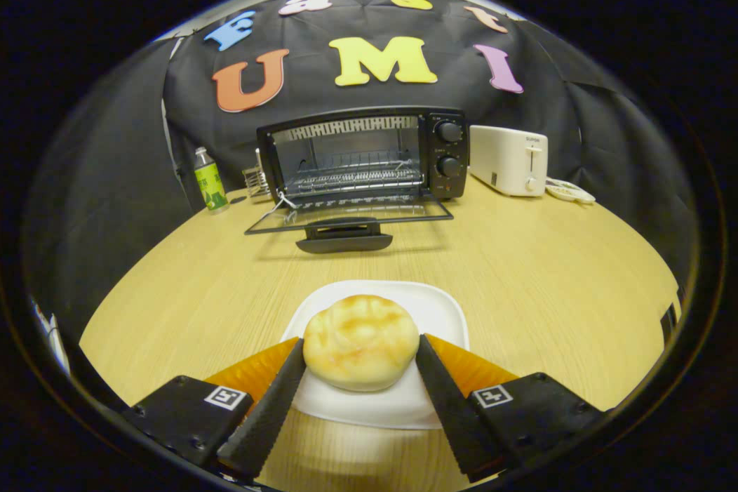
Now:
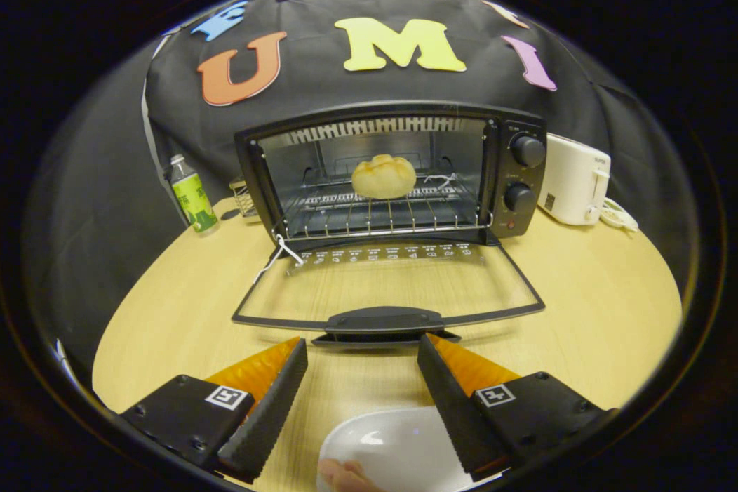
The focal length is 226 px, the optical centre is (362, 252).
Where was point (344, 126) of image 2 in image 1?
[328, 126]
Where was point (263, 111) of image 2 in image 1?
[268, 117]
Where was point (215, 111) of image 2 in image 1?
[227, 117]
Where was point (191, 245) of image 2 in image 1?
[202, 222]
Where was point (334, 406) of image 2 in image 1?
[305, 285]
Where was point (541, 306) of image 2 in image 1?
[451, 217]
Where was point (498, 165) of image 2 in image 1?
[429, 144]
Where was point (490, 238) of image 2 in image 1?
[431, 198]
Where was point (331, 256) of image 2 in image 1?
[316, 214]
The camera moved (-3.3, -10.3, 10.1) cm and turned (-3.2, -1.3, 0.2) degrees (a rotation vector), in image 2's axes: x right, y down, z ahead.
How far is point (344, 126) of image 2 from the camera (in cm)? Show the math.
Same point in image 1: (328, 126)
Lens distortion: too large to triangulate
Depth by eye ≈ 18.2 cm
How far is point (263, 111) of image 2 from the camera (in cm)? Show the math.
Same point in image 1: (268, 117)
Lens distortion: too large to triangulate
Depth by eye ≈ 45.0 cm
